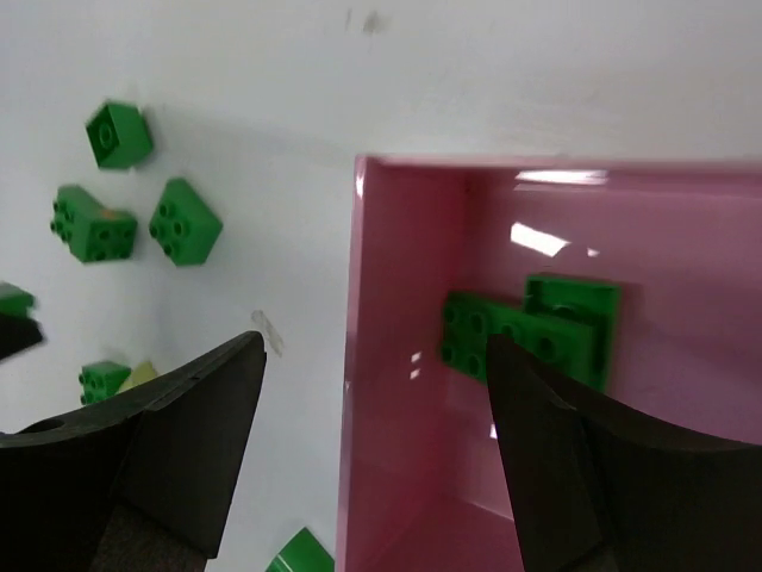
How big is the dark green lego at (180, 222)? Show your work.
True span ≈ 4.1 cm
Edge pixels: (161, 199), (208, 255)
Apparent span = sqrt((208 - 161)^2 + (255 - 199)^2) = 73 px
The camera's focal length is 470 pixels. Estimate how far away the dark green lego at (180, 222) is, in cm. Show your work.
Distance from the camera = focal length * true span / apparent span = 470 * 4.1 / 73 = 26.4 cm
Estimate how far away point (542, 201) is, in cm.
18.0
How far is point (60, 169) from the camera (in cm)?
36.7
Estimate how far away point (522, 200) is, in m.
0.183
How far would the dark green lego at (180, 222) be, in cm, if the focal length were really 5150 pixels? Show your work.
Distance from the camera = focal length * true span / apparent span = 5150 * 4.1 / 73 = 289.2 cm
